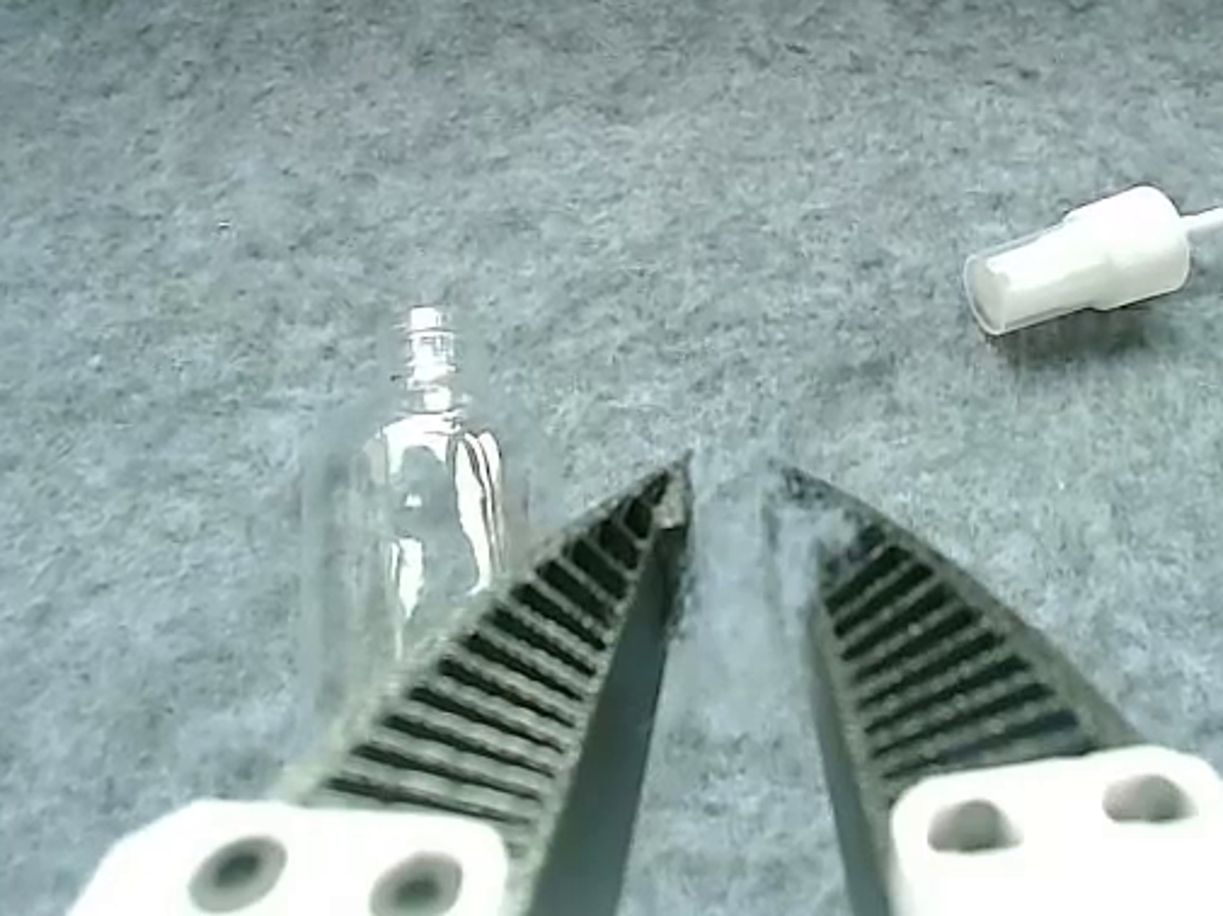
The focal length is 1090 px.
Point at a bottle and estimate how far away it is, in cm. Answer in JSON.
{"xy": [417, 502], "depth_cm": 20.5}
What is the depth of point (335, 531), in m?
0.201
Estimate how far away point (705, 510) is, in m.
0.206
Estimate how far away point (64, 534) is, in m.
0.200
